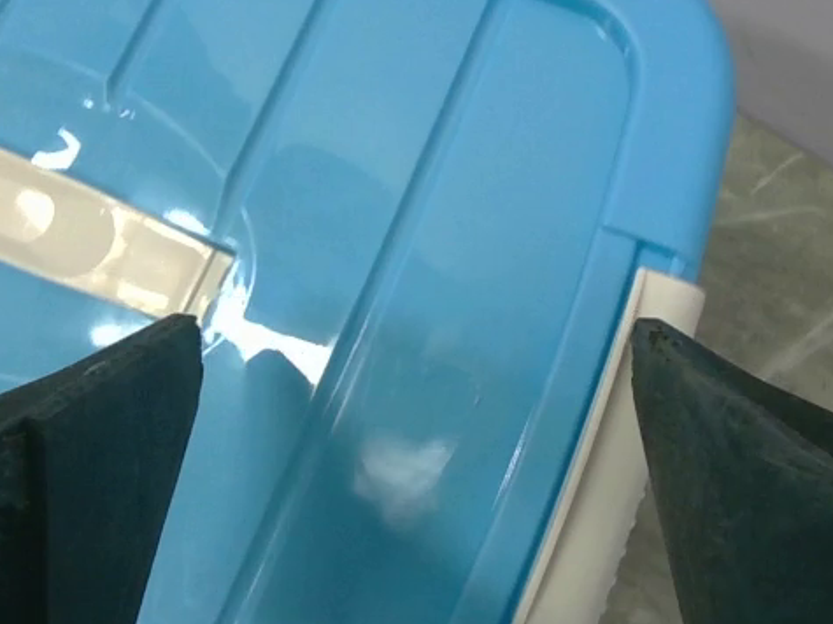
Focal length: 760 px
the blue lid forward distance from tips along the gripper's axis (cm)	7.1
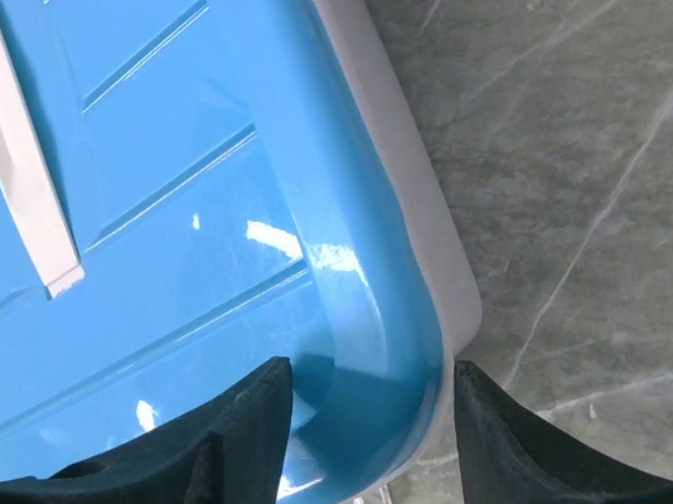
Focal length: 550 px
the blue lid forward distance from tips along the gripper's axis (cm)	4.3
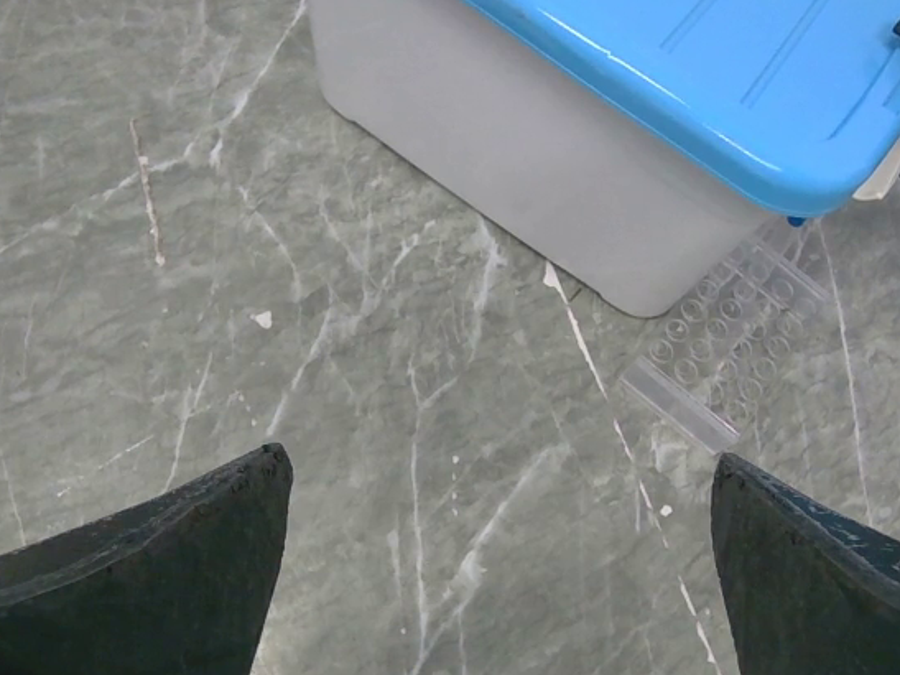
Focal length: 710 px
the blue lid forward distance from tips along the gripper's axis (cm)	21.9
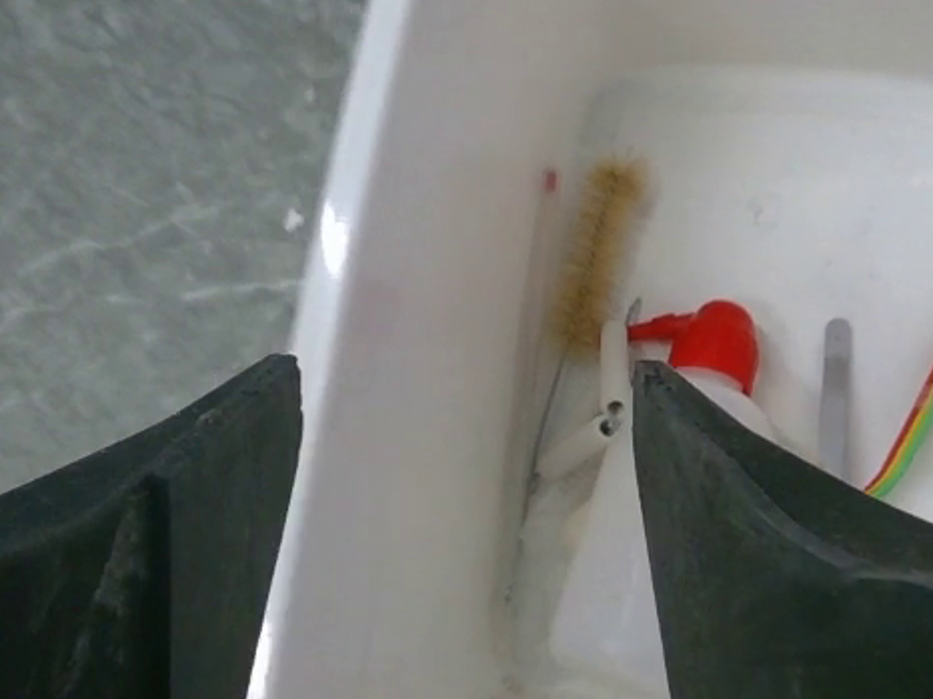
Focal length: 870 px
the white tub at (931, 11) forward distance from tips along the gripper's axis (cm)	20.7
